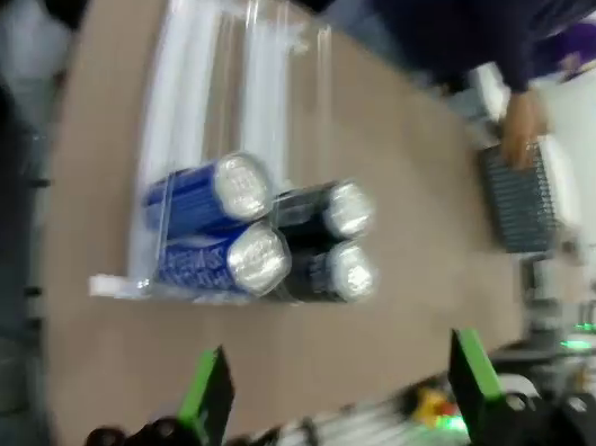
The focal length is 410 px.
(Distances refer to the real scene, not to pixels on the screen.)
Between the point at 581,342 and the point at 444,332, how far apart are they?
2.254m

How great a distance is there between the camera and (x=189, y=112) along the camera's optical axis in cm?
42.7

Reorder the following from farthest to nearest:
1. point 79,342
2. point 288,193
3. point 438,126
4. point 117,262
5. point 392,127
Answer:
point 438,126, point 392,127, point 288,193, point 117,262, point 79,342

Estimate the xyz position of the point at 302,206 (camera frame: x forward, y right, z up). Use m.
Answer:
(0.373, 0.004, 0.015)

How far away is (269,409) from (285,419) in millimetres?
29

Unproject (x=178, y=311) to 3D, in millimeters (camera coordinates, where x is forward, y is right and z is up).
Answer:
(391, -121, -88)

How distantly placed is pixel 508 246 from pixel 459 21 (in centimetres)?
62.7

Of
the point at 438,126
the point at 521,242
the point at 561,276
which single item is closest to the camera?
the point at 438,126

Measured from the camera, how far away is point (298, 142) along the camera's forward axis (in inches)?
21.30

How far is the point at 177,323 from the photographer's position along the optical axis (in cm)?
38.8

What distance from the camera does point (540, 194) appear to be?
91.0 centimetres

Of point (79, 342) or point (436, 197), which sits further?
point (436, 197)

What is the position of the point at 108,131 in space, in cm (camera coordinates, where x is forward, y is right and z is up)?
(36.4, -18.6, 9.0)

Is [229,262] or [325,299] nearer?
[229,262]

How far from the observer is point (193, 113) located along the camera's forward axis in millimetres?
430

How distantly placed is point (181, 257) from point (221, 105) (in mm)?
213

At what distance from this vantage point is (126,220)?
1.205 ft

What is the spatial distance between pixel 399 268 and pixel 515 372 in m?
2.463

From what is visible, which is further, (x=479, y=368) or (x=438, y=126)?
(x=438, y=126)

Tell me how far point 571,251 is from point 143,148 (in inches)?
116.17

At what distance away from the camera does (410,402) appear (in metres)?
0.858

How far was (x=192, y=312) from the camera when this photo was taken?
40.1 cm

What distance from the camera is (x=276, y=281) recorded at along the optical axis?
30.1cm
